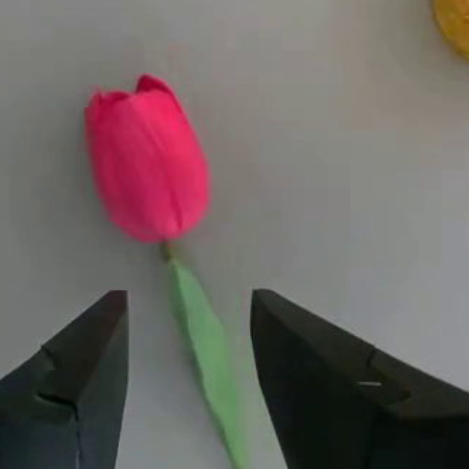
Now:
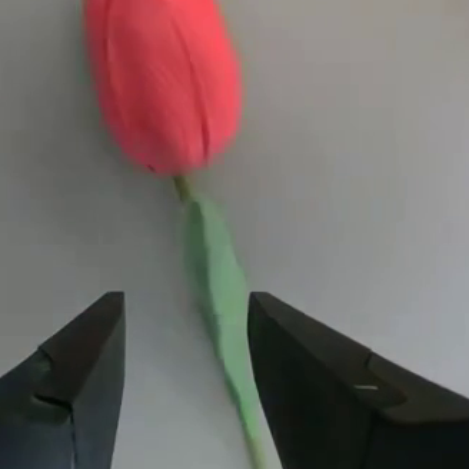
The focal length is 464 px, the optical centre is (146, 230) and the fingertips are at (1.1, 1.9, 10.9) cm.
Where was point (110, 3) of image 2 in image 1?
[103, 120]
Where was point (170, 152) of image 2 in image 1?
[151, 224]
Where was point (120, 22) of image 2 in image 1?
[112, 132]
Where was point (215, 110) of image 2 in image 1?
[186, 197]
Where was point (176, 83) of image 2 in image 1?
[158, 175]
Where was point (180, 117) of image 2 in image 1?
[160, 201]
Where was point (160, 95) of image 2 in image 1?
[146, 184]
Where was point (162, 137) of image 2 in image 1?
[143, 213]
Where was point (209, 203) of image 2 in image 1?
[186, 265]
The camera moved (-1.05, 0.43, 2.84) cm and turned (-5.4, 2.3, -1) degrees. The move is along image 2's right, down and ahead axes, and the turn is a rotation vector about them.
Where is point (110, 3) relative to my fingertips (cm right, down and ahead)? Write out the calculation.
In image 1: (103, 120)
Lens distortion: small
Without the rotation = (103, 120) rotated by (5.4, -2.3, 1) degrees = (85, 71)
Parallax in y = 71 − 3 = 68 px
Pixels from centre = 71 − 230 = -159 px
Depth = (focal length × move down − pixels from centre × move ahead) ÷ parallax = (464 × 0.43 − (-159) × 2.84) ÷ 68 = (199.52 − (-451.56)) ÷ 68 = 651.08 ÷ 68 = 9.6 cm
Right of the camera = (x − centre x) × depth ÷ focal length = (110 − 146) × 9.6 ÷ 464 = -0.7 cm
Down from the camera = (y − centre y) × depth ÷ focal length = (3 − 230) × 9.6 ÷ 464 = -4.7 cm
From the fingertips = (right, down, depth) − fingertips = (-0.7, -4.7, 9.6) − (1.1, 1.9, 10.9) = (-1.8, -6.6, -1.3) cm
Between the fingers? no
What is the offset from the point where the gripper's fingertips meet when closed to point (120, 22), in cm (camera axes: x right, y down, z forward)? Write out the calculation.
In image 1: (112, 132)
Lens distortion: small
Without the rotation = (112, 132) rotated by (5.4, -2.3, 1) degrees = (94, 84)
Parallax in y = 84 − 22 = 62 px
Pixels from centre = 84 − 230 = -146 px
Depth = (focal length × move down − pixels from centre × move ahead) ÷ parallax = (464 × 0.43 − (-146) × 2.84) ÷ 62 = (199.52 − (-414.64)) ÷ 62 = 614.16 ÷ 62 = 9.9 cm
Right of the camera = (x − centre x) × depth ÷ focal length = (120 − 146) × 9.9 ÷ 464 = -0.6 cm
Down from the camera = (y − centre y) × depth ÷ focal length = (22 − 230) × 9.9 ÷ 464 = -4.4 cm
From the fingertips = (right, down, depth) − fingertips = (-0.6, -4.4, 9.9) − (1.1, 1.9, 10.9) = (-1.7, -6.3, -1.0) cm
Between the fingers? no
